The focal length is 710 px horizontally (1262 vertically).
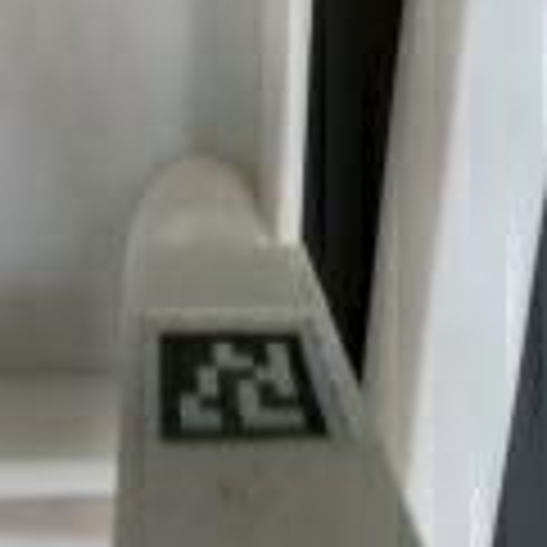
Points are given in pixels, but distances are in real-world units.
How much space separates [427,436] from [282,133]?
44 mm

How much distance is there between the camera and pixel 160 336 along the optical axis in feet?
0.32

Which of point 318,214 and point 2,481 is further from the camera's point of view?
point 318,214

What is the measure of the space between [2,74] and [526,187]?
10.3cm

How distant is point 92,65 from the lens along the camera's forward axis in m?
0.14

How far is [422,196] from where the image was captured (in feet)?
0.44

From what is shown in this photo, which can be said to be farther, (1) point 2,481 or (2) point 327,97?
(2) point 327,97

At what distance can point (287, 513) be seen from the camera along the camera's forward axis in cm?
7.4

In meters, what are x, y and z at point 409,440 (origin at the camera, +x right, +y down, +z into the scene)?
(0.027, 0.019, 0.144)

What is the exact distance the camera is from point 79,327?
0.505 feet

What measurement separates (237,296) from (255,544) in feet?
0.13

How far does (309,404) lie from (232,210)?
5.8 cm

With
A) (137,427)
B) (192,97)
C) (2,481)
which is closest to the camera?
(137,427)

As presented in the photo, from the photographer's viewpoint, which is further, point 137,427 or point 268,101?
point 268,101

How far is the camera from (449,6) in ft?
0.42

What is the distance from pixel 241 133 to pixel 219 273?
0.04m

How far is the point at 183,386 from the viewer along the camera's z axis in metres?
0.09

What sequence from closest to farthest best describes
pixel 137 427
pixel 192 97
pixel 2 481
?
pixel 137 427
pixel 2 481
pixel 192 97

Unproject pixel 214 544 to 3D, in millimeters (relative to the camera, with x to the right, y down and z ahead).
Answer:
(-6, 15, 70)

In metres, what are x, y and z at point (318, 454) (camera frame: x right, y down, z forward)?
(0.005, 0.012, 0.081)

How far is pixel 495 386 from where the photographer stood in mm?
144

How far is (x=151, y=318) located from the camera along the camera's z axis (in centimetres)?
10.0
